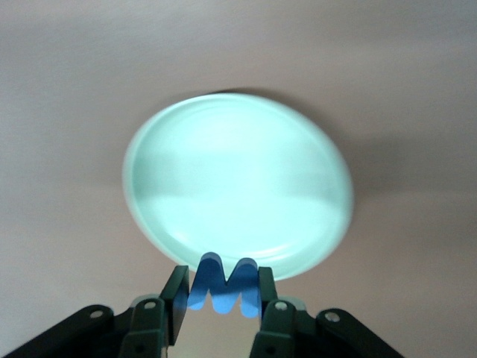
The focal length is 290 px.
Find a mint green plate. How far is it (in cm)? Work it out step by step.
Pixel: (231, 175)
Edges: (123, 178), (352, 192)
Apparent size = √((352 - 123)² + (192 - 178)²) = 229 px
Actual size ≈ 19.8 cm
Distance = focal length × actual size / apparent size = 290 × 19.8 / 229 = 25.1 cm
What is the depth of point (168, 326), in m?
0.12
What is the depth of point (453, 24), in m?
0.19
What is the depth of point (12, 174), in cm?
32.4
